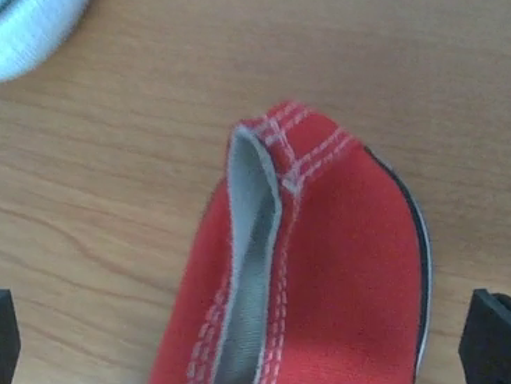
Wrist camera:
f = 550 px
1. From the fingertips, how far forward (along the gripper axis) is the red shoe at 295,338, in mm? A rough figure will do.
24 mm.
2. The red shoe at 295,338 - up or down from the gripper's centerline in the wrist image?
Down.
3. Where does the red shoe at 295,338 sit, left or right, with respect to the gripper?
Right.
